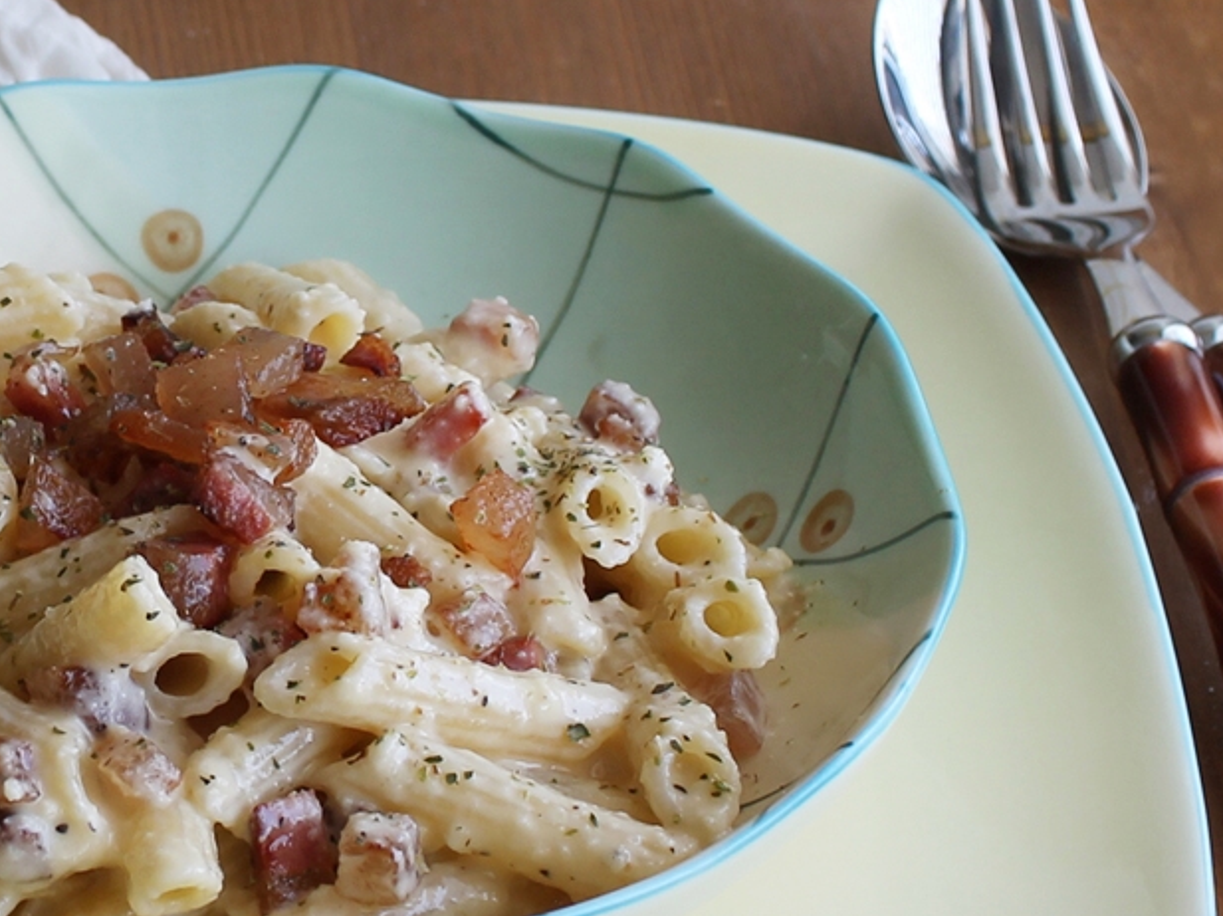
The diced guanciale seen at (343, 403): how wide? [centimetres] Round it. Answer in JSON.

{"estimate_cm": 1}

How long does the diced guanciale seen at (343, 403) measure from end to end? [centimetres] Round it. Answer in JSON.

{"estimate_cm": 2}

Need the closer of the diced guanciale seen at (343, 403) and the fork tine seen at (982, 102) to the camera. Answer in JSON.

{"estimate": "diced guanciale"}

